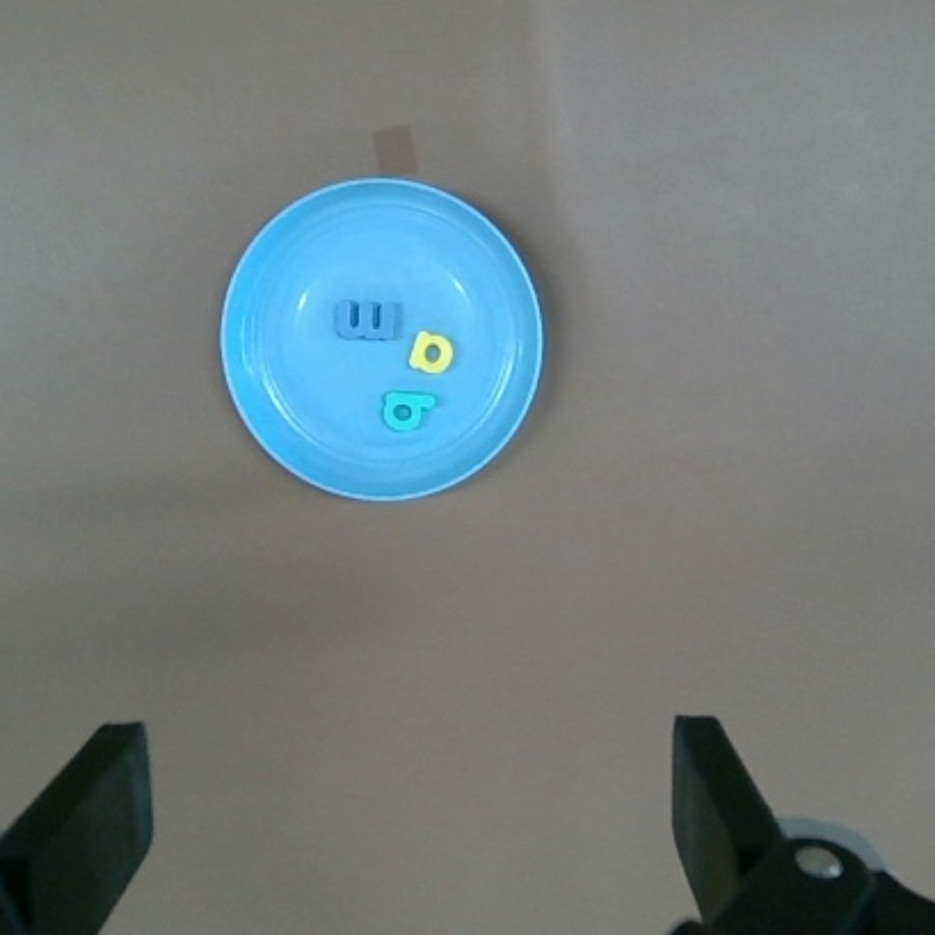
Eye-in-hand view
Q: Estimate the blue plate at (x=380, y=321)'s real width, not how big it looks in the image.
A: 19.7 cm
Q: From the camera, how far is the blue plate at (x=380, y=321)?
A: 55.9 cm
